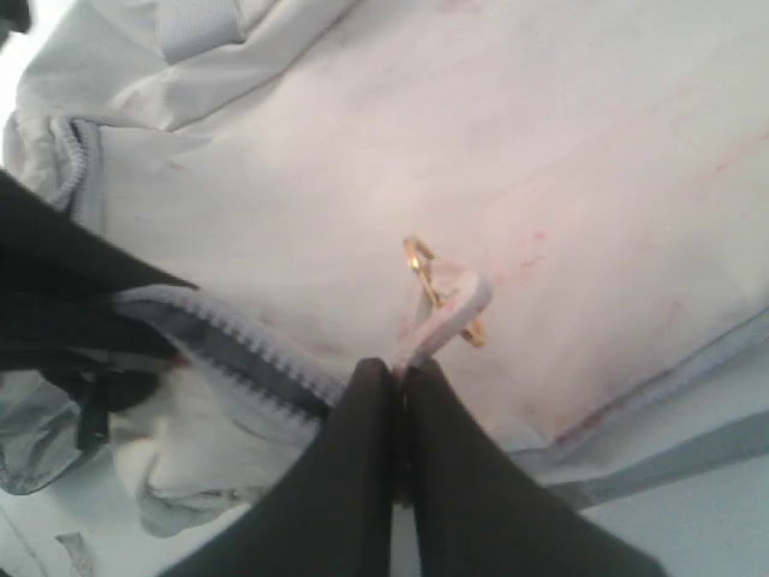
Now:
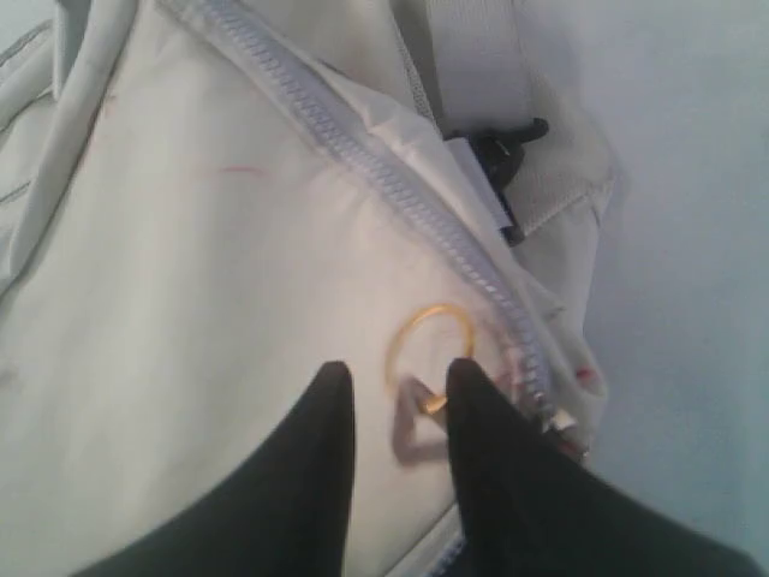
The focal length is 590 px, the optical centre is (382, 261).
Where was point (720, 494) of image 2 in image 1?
out of view
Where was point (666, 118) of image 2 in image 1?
out of view
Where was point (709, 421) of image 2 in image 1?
out of view
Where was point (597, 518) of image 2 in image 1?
on the gripper
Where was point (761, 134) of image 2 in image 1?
out of view
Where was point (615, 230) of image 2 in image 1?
out of view
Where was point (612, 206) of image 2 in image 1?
out of view
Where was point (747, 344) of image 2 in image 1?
out of view
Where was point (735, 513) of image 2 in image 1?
out of view
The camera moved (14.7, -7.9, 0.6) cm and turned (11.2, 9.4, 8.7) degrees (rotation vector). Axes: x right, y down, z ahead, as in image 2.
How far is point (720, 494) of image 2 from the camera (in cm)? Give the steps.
In image 1: out of view, so can't triangulate
Depth ≈ 23.1 cm
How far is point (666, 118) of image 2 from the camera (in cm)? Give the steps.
In image 1: out of view, so can't triangulate
Depth ≈ 27.8 cm
